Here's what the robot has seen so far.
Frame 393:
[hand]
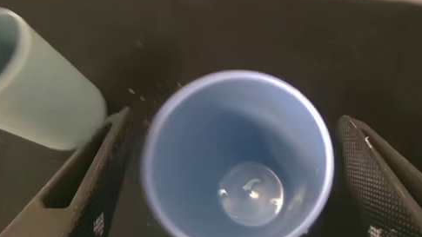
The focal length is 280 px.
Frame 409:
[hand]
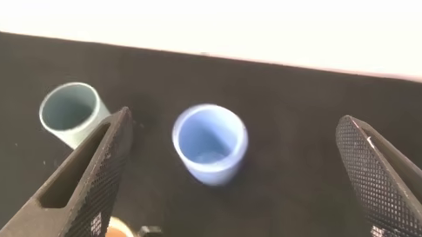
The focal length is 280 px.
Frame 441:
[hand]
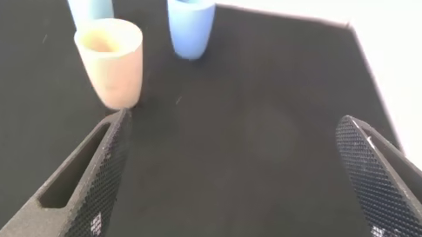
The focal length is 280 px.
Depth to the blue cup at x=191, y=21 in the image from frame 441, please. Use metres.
0.441 m.
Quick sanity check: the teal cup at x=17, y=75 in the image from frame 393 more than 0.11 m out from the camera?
Yes.
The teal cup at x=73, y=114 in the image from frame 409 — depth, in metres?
0.398 m.
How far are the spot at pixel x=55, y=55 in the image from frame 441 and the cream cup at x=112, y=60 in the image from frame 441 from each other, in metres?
0.206 m.
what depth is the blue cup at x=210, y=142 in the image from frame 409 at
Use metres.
0.394 m.
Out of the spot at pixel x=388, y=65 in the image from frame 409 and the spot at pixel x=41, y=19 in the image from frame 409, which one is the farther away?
The spot at pixel x=41, y=19 in the image from frame 409.
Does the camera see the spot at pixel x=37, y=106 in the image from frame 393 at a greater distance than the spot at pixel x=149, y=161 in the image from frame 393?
Yes.
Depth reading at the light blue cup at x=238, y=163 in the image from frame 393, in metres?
0.196 m.
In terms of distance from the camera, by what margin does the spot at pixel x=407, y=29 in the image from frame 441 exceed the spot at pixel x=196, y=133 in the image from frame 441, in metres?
0.086 m.
